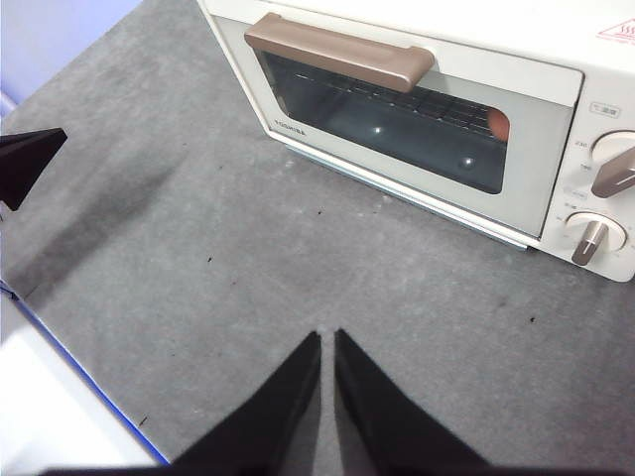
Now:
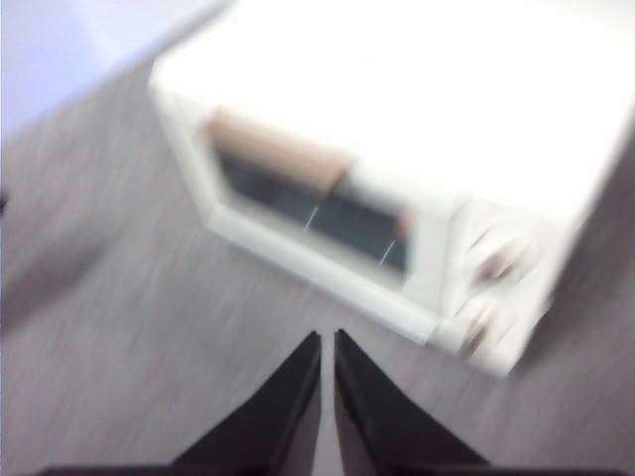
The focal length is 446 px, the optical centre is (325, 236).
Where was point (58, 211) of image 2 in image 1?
[117, 138]
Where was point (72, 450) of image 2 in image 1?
[162, 370]
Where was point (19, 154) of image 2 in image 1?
[71, 81]
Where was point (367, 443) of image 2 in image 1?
on the gripper
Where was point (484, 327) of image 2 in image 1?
[600, 237]
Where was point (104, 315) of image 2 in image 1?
[176, 240]
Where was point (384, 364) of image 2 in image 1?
[470, 280]
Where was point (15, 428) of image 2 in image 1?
[105, 351]
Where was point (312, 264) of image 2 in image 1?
[383, 176]
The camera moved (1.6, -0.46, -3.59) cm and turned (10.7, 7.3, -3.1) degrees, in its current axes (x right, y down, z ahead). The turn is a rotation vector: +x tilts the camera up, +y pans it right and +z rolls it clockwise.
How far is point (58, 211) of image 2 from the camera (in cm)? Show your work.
Same point in image 1: (117, 138)
Lens distortion: small
Without the rotation = (117, 138) rotated by (-10.7, -7.3, 3.1) degrees = (54, 206)
Disparity in y = 206 − 211 = -5 px, too small to triangulate
Depth ≈ 60.6 cm
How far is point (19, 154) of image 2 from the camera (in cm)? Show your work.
Same point in image 1: (71, 81)
Lens distortion: small
Without the rotation = (71, 81) rotated by (-10.7, -7.3, 3.1) degrees = (12, 146)
Disparity in y = 146 − 154 = -8 px, too small to triangulate
Depth ≈ 70.7 cm
